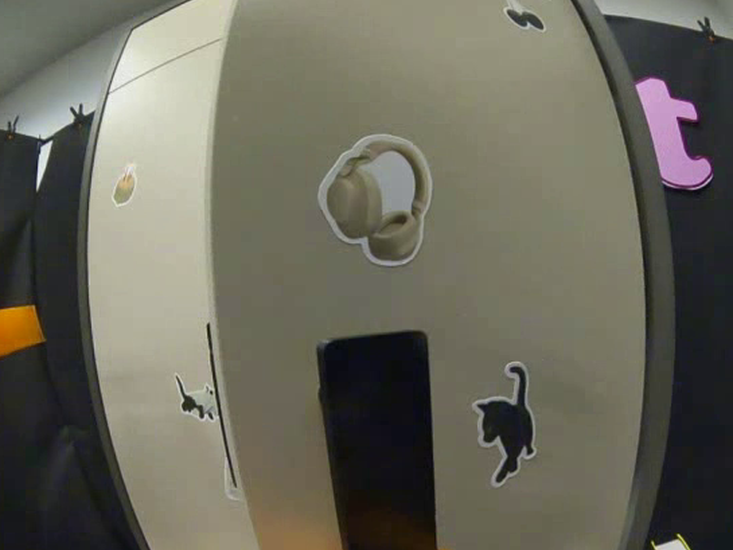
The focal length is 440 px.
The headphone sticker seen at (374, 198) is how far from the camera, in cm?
14.2 centimetres
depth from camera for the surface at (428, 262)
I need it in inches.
5.7 inches
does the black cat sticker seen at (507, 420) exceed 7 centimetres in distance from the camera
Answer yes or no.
Yes
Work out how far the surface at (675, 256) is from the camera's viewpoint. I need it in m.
0.577 metres
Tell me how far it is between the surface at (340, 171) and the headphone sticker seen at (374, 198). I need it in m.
0.015 metres
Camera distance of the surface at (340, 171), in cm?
13.9 centimetres
